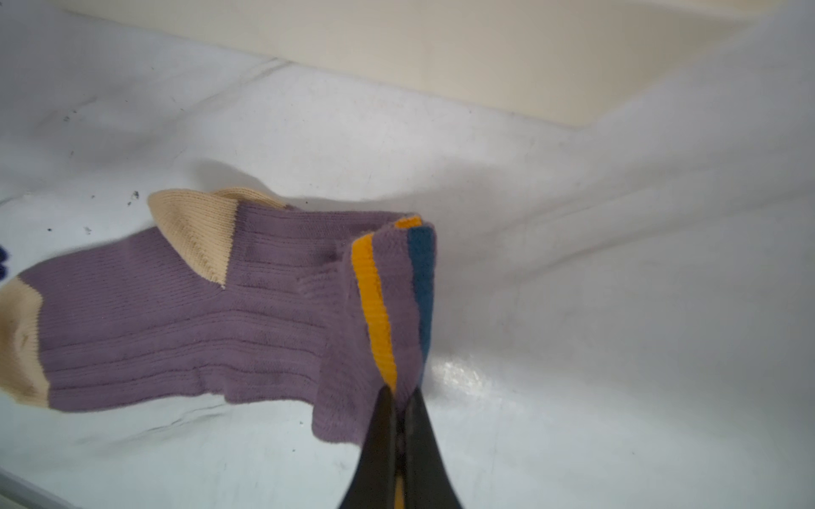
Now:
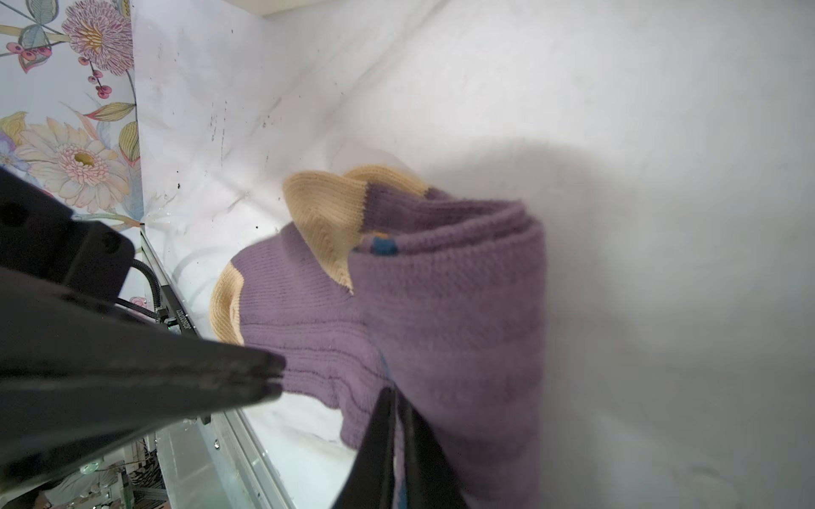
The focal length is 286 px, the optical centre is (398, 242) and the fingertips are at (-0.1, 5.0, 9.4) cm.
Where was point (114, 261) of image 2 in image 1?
out of view
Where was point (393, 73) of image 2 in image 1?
[232, 105]
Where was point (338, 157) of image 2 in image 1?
[178, 161]
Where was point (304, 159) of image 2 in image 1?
[133, 159]
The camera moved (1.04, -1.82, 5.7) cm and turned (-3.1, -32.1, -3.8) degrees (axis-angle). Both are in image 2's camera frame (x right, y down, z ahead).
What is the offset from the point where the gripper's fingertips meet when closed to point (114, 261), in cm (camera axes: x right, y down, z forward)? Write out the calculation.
Match in image 1: out of view, so can't triangulate
Depth by eye ≈ 9.9 cm
Right of the camera = (x − centre x) × depth ÷ focal length = (114 − 398) × 9.9 ÷ 286 = -9.8 cm
Down from the camera = (y − centre y) × depth ÷ focal length = (261 − 242) × 9.9 ÷ 286 = 0.7 cm
From the fingertips = (right, down, depth) − fingertips = (-9.8, 0.7, 9.9) − (-0.1, 5.0, 9.4) = (-9.7, -4.3, 0.5) cm
Between the fingers? no
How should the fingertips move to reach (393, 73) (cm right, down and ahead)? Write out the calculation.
Match in image 1: (232, 105)
Lens distortion: small, but non-square pixels can throw off triangulation
Depth by eye ≈ 9.8 cm
Right of the camera ≈ -0.2 cm
Down from the camera ≈ -5.4 cm
From the fingertips = (right, down, depth) − fingertips = (-0.2, -5.4, 9.8) − (-0.1, 5.0, 9.4) = (-0.1, -10.4, 0.4) cm
Between the fingers? no
